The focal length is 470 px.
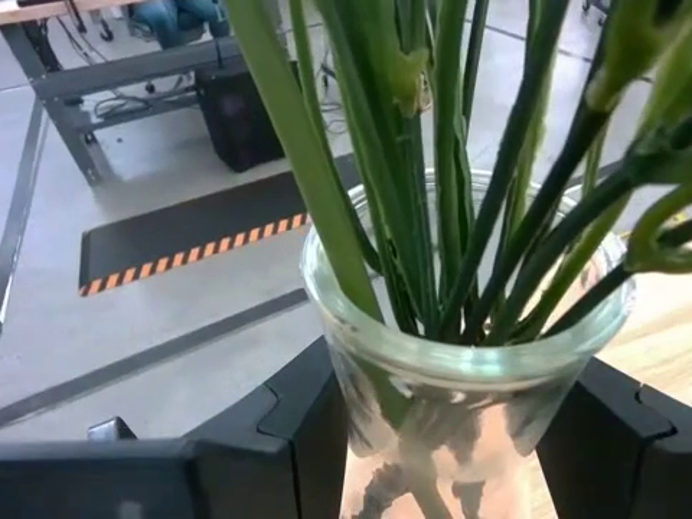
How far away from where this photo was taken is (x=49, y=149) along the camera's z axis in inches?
132.62

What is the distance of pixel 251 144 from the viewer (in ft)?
8.206

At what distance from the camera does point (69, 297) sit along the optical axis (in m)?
2.040

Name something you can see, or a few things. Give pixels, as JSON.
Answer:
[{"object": "clear glass vase", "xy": [466, 378]}]

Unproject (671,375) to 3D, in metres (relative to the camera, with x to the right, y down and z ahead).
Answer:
(0.175, 0.063, 0.233)

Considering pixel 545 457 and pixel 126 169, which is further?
pixel 126 169

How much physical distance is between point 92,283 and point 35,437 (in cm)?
74.2

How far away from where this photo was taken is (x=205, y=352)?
5.582ft

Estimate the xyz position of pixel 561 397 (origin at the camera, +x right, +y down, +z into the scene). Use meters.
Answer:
(0.036, 0.023, 0.074)

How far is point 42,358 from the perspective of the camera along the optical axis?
5.819 feet

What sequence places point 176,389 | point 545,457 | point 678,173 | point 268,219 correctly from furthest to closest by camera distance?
point 268,219 → point 176,389 → point 545,457 → point 678,173

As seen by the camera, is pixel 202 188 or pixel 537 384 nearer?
pixel 537 384

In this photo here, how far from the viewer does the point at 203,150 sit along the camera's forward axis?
309.3 centimetres

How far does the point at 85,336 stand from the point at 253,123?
1260mm

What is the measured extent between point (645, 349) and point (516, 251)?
23.7cm

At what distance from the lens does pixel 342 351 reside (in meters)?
0.077

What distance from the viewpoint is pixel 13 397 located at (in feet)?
5.415

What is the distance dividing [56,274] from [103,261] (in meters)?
0.191
